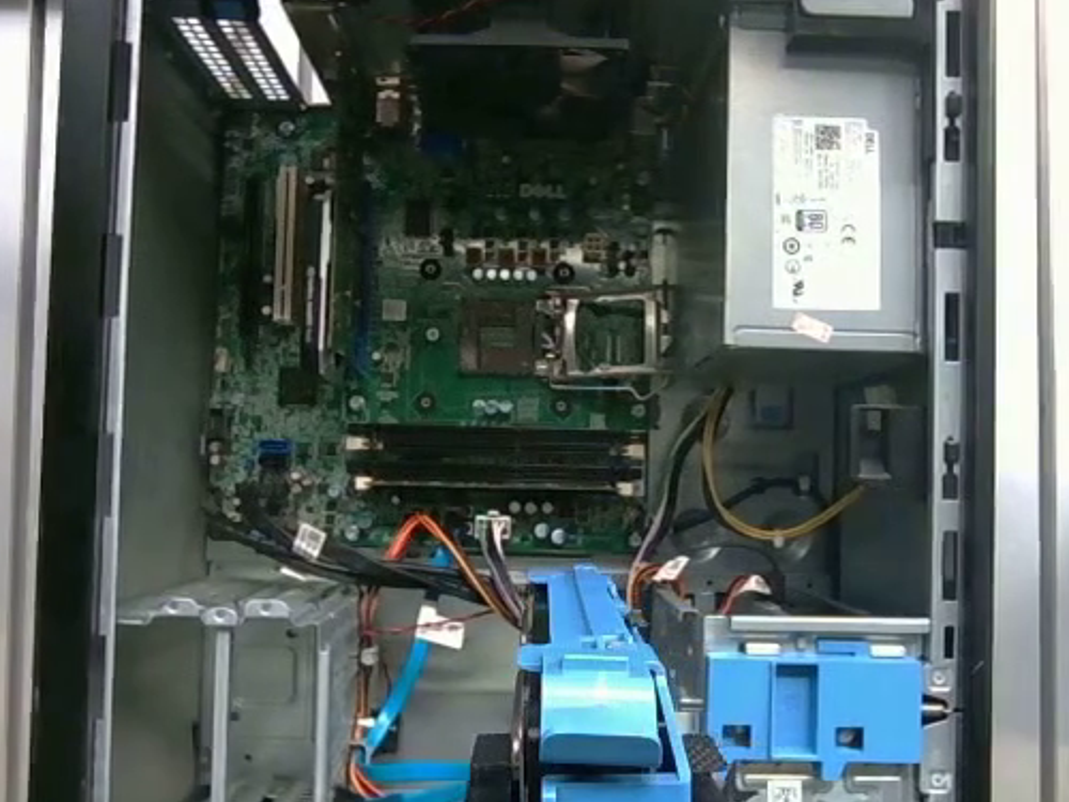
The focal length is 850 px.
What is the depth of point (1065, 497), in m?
0.49
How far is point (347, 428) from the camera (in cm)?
45.6
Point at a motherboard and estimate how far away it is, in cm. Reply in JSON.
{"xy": [437, 315], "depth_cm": 47.3}
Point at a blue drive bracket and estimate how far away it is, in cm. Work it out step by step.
Pixel: (834, 706)
Edge pixels: (706, 710), (920, 710)
Size in pixels = 920 - 706 = 214 px
Physical size ≈ 8.1 cm
Distance from the camera = focal length × physical size / size in pixels = 850 × 8.1 / 214 = 32.2 cm
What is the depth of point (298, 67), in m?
0.43
